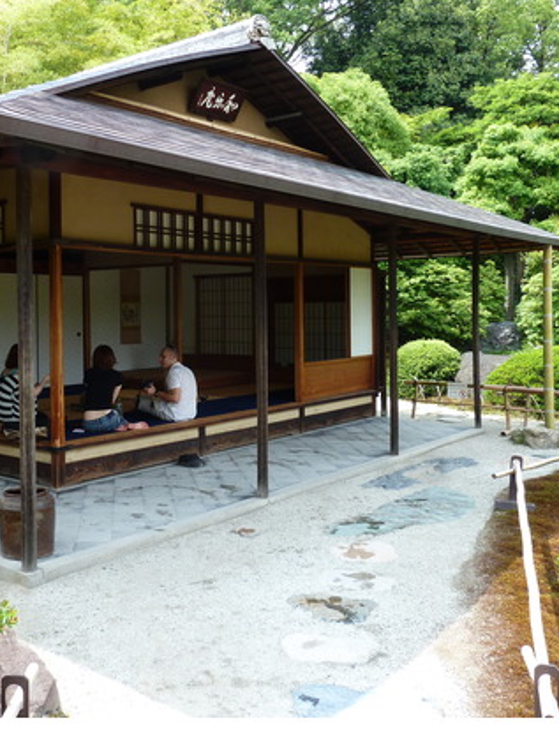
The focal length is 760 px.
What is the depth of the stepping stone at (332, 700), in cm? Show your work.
Opposite edges: (292, 695), (363, 695)
Actual size ≈ 31.8 cm
Size in the image = 363 - 292 = 71 px
Distance from the camera = focal length * actual size / size in the image = 760 * 31.8 / 71 = 340.4 cm
